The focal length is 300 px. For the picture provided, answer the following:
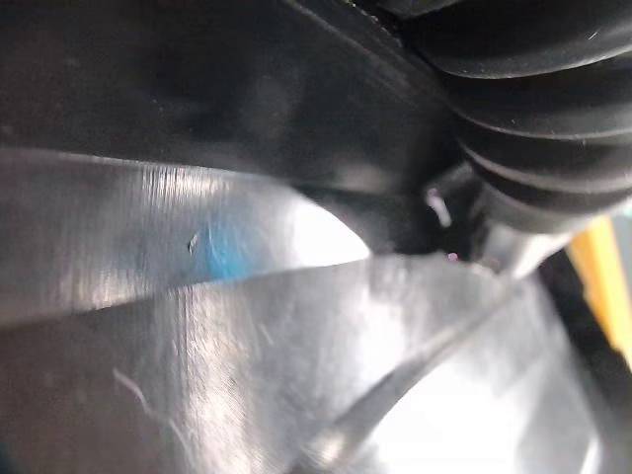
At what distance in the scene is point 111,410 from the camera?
0.077 metres

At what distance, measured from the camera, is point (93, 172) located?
3.63 inches

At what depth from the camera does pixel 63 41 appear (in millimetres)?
64

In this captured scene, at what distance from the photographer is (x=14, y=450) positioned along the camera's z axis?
62 mm

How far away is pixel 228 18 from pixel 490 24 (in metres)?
0.061

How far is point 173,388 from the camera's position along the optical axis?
89 millimetres

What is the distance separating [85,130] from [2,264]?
4.1 cm

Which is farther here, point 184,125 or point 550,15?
point 184,125

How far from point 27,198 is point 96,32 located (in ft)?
0.152

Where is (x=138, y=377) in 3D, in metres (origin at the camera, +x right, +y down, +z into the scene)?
(-0.052, 0.036, 0.084)

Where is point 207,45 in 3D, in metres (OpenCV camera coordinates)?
(-0.029, -0.050, 0.074)

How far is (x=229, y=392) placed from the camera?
99 millimetres

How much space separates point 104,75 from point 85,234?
43mm

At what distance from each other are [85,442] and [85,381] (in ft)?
0.047

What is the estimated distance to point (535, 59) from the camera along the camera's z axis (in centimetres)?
7.9

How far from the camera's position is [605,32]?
7.9cm

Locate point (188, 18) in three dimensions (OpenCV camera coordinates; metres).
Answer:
(-0.031, -0.052, 0.068)

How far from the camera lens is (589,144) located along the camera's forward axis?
92 millimetres

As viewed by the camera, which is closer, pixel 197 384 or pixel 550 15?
pixel 550 15

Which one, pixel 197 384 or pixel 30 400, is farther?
pixel 197 384

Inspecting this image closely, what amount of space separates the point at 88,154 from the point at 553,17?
0.128 metres
